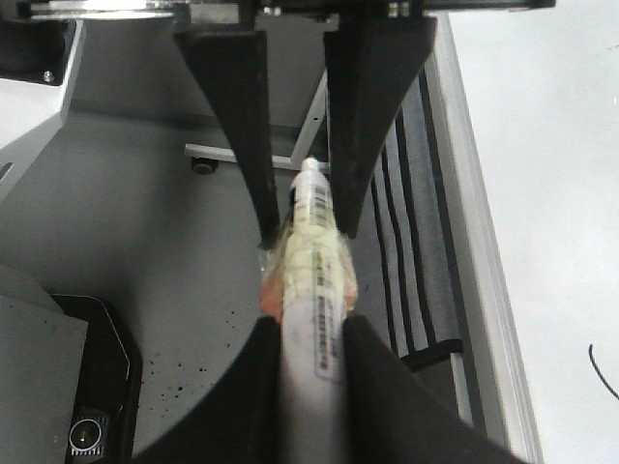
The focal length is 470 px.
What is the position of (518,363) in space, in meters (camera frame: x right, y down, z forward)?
(0.131, 0.091, 0.304)

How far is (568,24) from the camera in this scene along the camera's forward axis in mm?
353

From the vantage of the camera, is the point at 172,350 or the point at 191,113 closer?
the point at 172,350

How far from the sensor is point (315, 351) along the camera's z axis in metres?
0.096

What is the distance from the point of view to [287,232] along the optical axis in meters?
0.138

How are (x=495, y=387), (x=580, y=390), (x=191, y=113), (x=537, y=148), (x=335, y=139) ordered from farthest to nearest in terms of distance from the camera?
(x=191, y=113) > (x=537, y=148) > (x=495, y=387) > (x=580, y=390) > (x=335, y=139)

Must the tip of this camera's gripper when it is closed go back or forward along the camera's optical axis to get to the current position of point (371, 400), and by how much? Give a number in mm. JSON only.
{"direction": "back", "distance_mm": 39}

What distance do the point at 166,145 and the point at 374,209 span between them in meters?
0.821

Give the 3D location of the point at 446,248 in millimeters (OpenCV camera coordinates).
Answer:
(127, 26, 452)

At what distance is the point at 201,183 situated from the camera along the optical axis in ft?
4.048

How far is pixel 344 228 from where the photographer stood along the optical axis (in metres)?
0.154

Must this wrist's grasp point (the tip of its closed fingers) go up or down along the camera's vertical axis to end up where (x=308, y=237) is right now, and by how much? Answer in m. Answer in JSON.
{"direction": "up", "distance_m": 0.028}

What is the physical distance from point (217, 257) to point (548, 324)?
93.7 centimetres

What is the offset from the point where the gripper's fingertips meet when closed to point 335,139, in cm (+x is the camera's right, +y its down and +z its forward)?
(0.7, -5.9, 4.2)

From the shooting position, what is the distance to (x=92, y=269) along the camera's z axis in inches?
42.12

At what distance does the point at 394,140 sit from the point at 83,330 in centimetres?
64.0

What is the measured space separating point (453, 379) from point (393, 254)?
0.529ft

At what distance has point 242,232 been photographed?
120.0cm

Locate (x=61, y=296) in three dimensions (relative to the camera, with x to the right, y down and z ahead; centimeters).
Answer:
(-47.9, 14.1, 90.7)

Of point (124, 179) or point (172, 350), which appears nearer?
point (172, 350)

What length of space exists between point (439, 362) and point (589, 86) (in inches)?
10.45

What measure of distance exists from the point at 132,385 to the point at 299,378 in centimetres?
96.6

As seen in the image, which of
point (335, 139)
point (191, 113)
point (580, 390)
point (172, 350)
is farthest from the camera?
point (191, 113)

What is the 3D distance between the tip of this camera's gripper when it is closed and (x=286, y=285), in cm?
1.8

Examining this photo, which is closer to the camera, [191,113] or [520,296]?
[520,296]

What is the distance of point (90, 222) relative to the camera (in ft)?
3.671

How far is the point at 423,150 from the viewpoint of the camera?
509 millimetres
